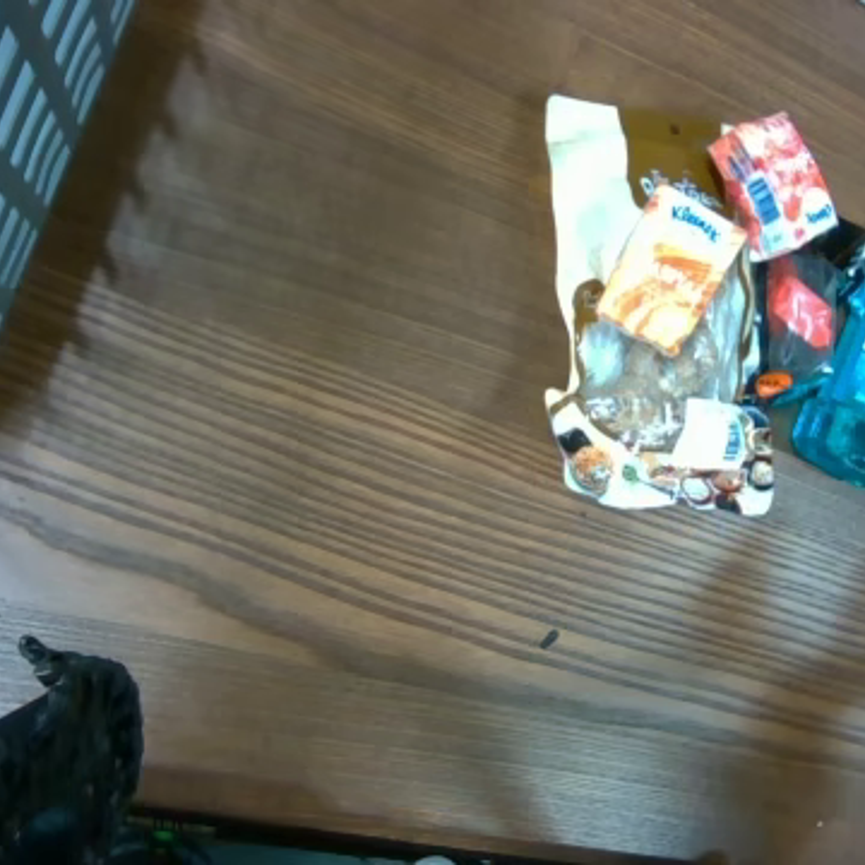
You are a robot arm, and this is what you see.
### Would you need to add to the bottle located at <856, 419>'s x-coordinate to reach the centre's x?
No.

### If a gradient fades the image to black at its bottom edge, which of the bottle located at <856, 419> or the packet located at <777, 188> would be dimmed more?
The bottle.

